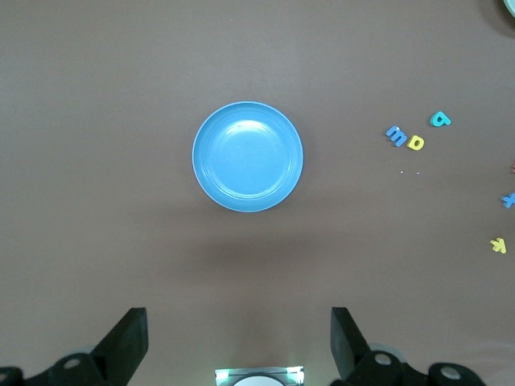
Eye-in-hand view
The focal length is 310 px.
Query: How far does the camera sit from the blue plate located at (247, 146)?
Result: about 572 mm
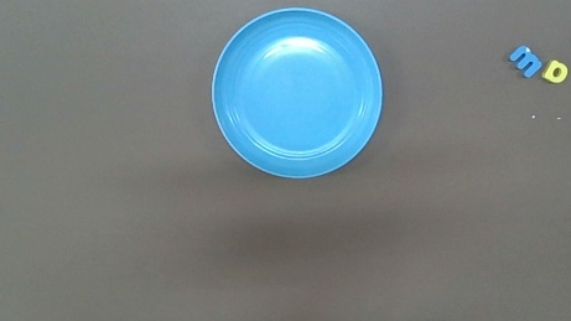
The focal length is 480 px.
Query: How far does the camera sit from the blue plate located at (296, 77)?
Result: about 574 mm
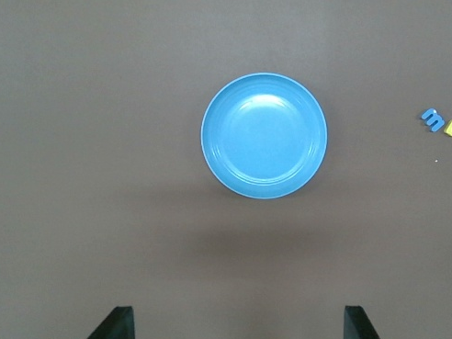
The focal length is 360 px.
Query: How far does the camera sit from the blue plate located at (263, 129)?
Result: about 576 mm
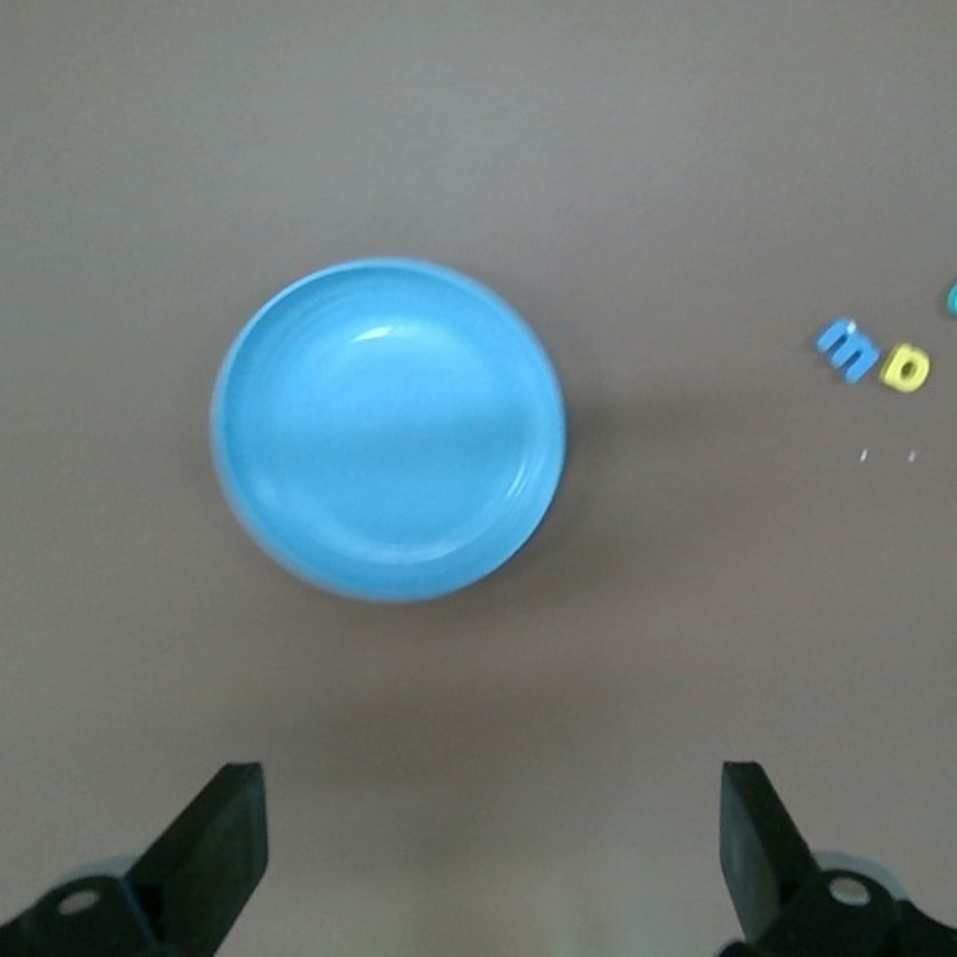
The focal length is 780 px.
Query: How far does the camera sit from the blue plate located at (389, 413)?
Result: about 457 mm
